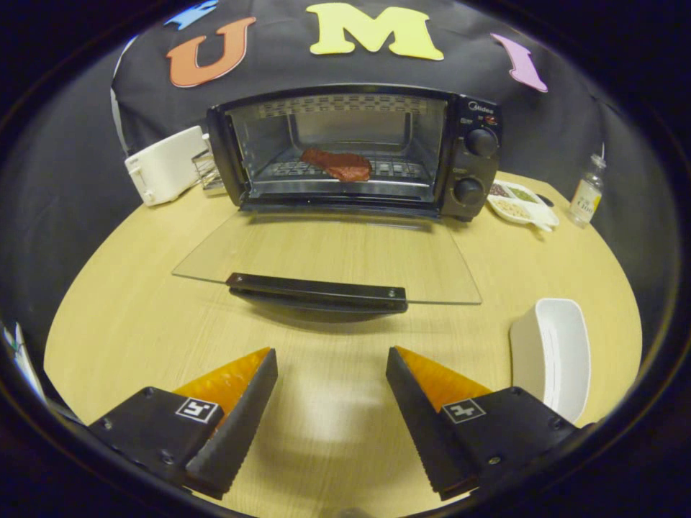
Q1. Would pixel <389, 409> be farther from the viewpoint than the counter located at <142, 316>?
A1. No

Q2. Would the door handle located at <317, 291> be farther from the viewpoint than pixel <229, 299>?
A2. No

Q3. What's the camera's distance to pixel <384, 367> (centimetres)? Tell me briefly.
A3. Pixel <384, 367> has a depth from the camera of 15.5 centimetres.

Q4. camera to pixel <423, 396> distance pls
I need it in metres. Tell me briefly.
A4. The distance from the camera to pixel <423, 396> is 0.084 metres.

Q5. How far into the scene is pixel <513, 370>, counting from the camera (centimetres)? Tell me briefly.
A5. In this image, the depth of pixel <513, 370> is roughly 13.4 centimetres.

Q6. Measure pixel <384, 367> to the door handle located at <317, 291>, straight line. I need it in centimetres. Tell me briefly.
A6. Taking depth into account, pixel <384, 367> and the door handle located at <317, 291> are 8.4 centimetres apart.

